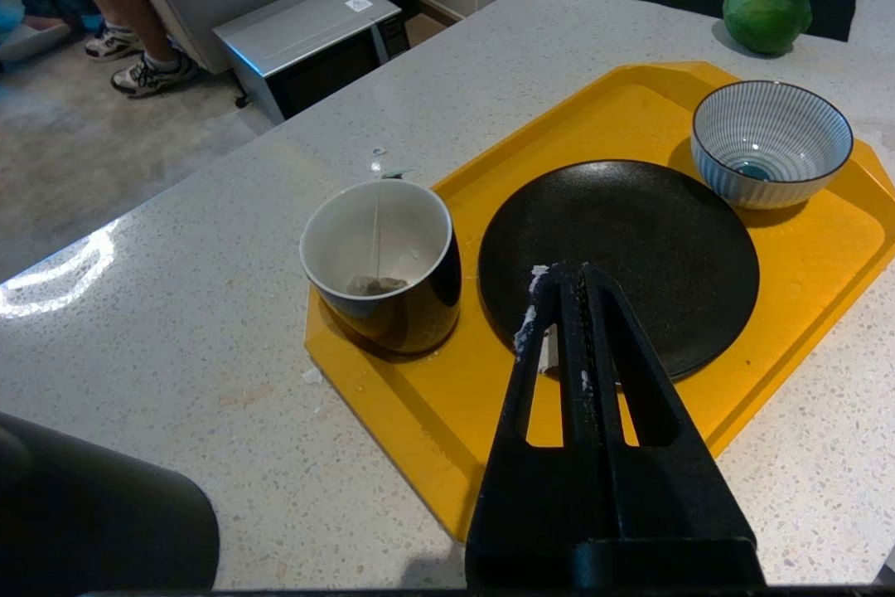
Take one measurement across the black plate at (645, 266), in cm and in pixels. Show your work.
True size ≈ 20.3 cm
Edges: (486, 233), (757, 290)
Apparent size = √((757 - 486)² + (290 - 233)²) = 277 px
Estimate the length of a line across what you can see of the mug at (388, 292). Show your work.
True size ≈ 11.0 cm
Edges: (363, 183), (403, 354)
Apparent size = √((403 - 363)² + (354 - 183)²) = 176 px
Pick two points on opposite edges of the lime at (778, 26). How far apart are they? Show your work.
True size ≈ 7.7 cm
Edges: (726, 26), (808, 26)
Apparent size = 808 - 726 = 82 px
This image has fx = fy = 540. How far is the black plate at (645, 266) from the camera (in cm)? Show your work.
Distance from the camera = focal length · true size / apparent size = 540 · 20.3 / 277 = 39.6 cm
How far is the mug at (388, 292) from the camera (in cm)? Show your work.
Distance from the camera = focal length · true size / apparent size = 540 · 11.0 / 176 = 33.8 cm
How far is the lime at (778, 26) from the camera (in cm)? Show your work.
Distance from the camera = focal length · true size / apparent size = 540 · 7.7 / 82 = 50.7 cm
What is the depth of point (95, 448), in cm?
27.2
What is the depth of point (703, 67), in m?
0.502
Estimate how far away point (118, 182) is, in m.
1.712
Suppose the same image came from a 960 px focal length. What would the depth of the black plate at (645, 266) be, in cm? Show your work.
Distance from the camera = focal length · true size / apparent size = 960 · 20.3 / 277 = 70.4 cm
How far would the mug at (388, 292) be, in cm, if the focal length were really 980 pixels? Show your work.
Distance from the camera = focal length · true size / apparent size = 980 · 11.0 / 176 = 61.2 cm
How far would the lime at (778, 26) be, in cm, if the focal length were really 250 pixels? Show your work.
Distance from the camera = focal length · true size / apparent size = 250 · 7.7 / 82 = 23.5 cm
